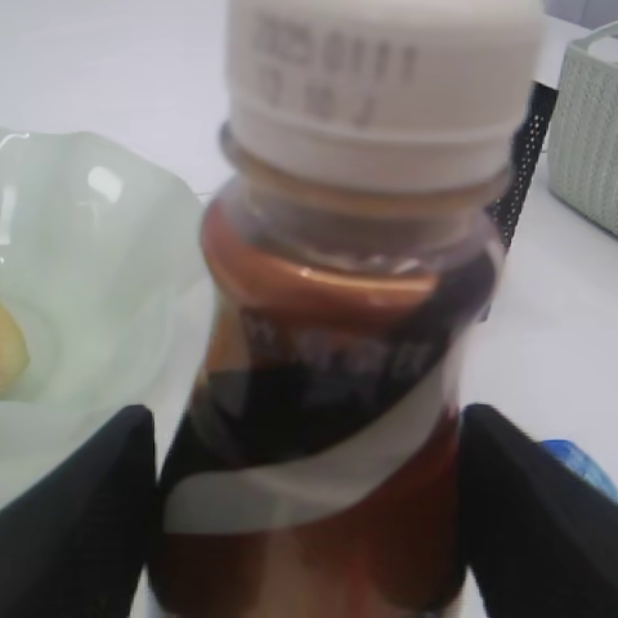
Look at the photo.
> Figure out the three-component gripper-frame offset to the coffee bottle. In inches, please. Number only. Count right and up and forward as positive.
(-0.1, +0.8, -1.1)
